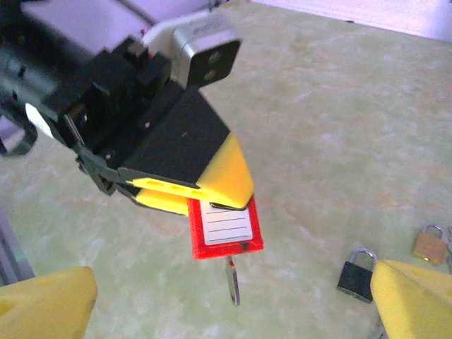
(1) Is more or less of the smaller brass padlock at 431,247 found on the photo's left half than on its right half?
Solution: Less.
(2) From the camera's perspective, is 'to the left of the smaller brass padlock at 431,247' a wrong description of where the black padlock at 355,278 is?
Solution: No.
